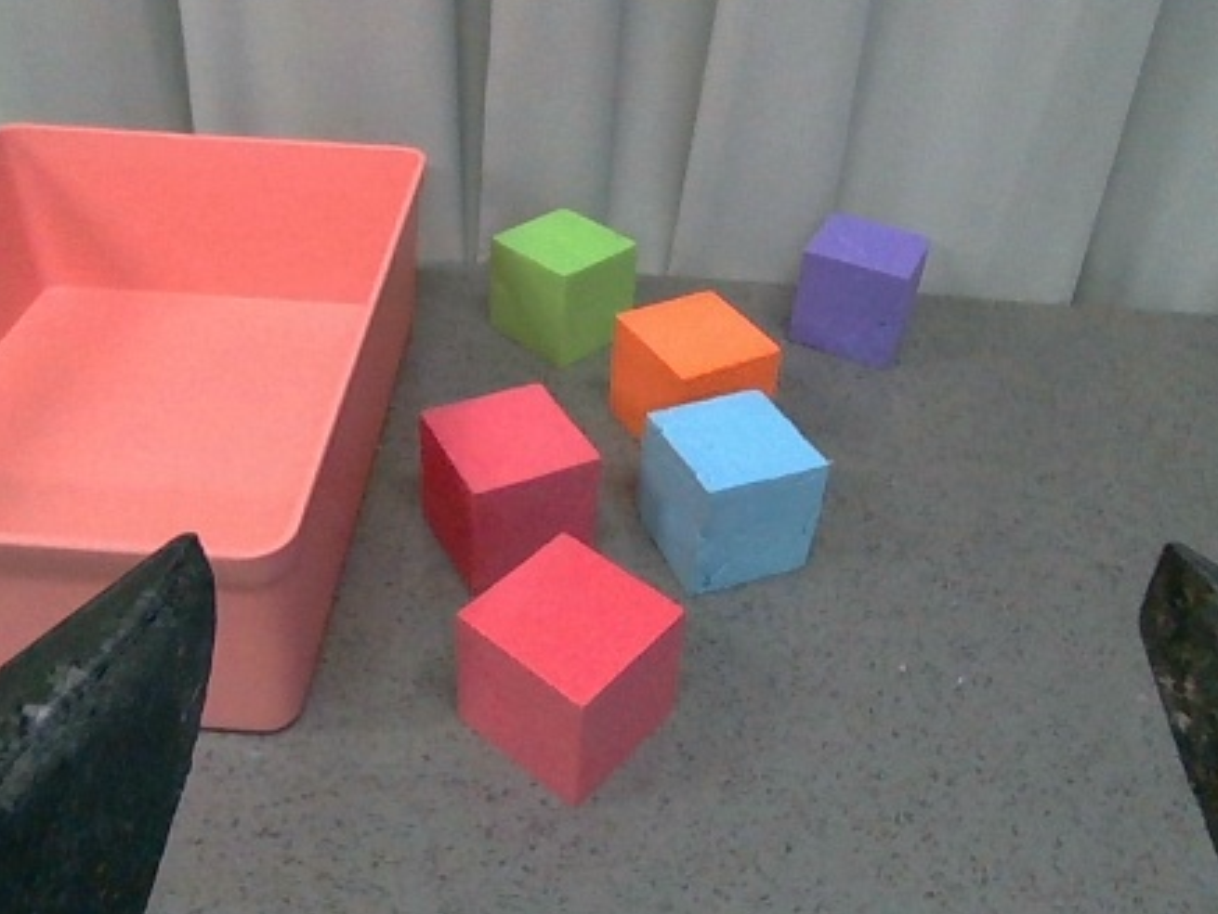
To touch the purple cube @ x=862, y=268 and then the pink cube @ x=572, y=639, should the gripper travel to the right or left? left
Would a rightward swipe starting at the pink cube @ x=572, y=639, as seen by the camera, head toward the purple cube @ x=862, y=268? yes
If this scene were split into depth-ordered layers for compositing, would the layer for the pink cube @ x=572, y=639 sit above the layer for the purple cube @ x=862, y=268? yes
